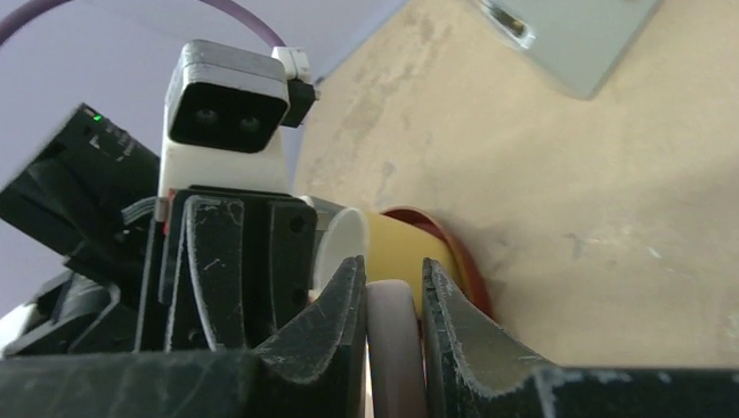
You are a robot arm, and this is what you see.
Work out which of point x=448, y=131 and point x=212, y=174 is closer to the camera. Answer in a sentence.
Between point x=448, y=131 and point x=212, y=174, the one that comes first in depth is point x=212, y=174.
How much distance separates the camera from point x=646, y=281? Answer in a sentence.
The camera is separated from point x=646, y=281 by 26.5 centimetres.
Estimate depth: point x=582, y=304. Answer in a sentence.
Measured from the camera, point x=582, y=304 is 29.8 centimetres away.
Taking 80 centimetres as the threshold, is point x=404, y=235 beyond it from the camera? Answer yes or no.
No.
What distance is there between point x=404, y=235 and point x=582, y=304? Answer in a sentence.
The segment joining point x=404, y=235 and point x=582, y=304 has a length of 13.4 centimetres.
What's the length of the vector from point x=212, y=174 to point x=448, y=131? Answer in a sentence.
A string stretched from point x=212, y=174 to point x=448, y=131 would measure 30.7 centimetres.
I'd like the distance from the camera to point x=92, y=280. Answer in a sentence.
The depth of point x=92, y=280 is 28.4 centimetres.
